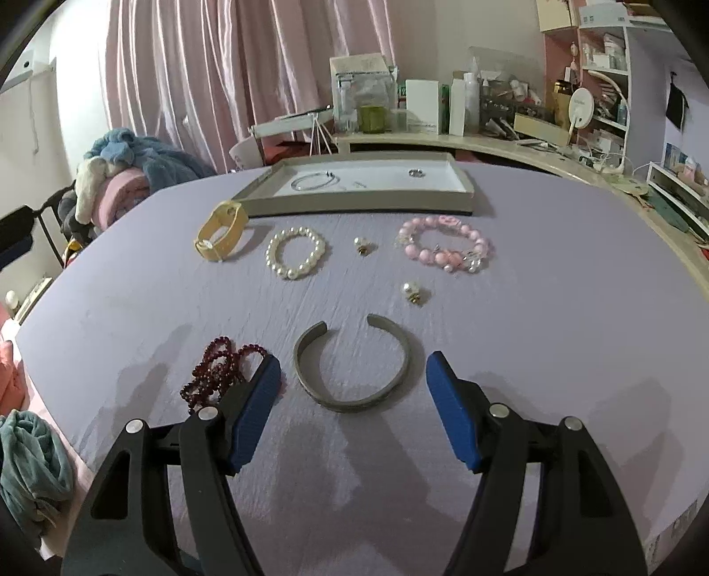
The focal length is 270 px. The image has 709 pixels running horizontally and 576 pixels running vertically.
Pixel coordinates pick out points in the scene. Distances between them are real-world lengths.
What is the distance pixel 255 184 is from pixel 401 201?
223 millimetres

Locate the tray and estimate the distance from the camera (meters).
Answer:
(360, 201), 0.292 meters

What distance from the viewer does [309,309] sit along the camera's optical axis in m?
0.194

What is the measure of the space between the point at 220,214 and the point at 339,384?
9.97 inches

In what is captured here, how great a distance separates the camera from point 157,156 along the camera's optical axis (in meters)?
0.840

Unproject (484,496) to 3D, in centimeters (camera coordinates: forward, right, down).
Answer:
(4.3, 2.9, 4.7)

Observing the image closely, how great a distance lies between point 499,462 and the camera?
0.172ft

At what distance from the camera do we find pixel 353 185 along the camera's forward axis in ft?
1.220

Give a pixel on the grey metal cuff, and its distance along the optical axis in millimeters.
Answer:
(352, 368), 155 millimeters

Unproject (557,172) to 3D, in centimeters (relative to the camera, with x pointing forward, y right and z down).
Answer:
(51.7, 53.0, -30.3)

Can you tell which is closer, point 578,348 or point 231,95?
point 578,348

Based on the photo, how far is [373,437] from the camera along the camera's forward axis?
4.80 inches

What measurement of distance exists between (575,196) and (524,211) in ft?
0.603

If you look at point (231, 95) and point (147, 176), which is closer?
point (147, 176)

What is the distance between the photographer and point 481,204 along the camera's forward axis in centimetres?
30.4

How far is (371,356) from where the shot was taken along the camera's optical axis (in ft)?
0.524

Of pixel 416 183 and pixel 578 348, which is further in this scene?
pixel 416 183

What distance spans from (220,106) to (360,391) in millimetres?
1336

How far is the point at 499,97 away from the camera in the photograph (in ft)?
2.490
